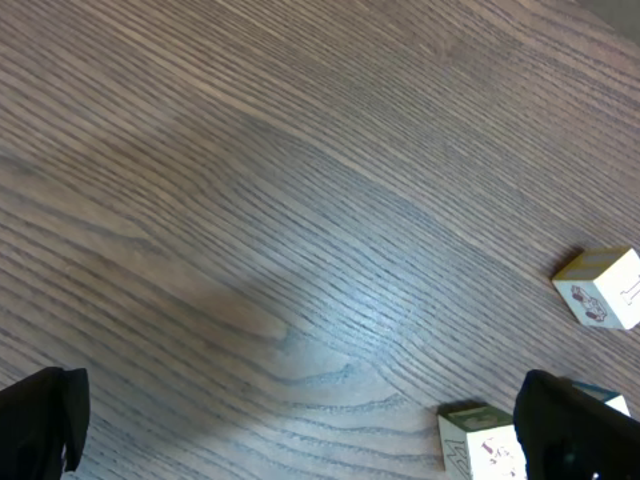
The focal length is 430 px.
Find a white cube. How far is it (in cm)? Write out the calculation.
Pixel: (611, 292)
Endpoints: (584, 253), (633, 325)
Span in pixels = √((633 − 584)² + (325 − 253)²) = 87 px
Real span ≈ 4.3 cm
Depth = focal length × real span / span in pixels = 430 × 4.3 / 87 = 21.3 cm
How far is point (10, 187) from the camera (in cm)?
20.9
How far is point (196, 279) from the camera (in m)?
0.217
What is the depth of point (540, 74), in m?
0.257
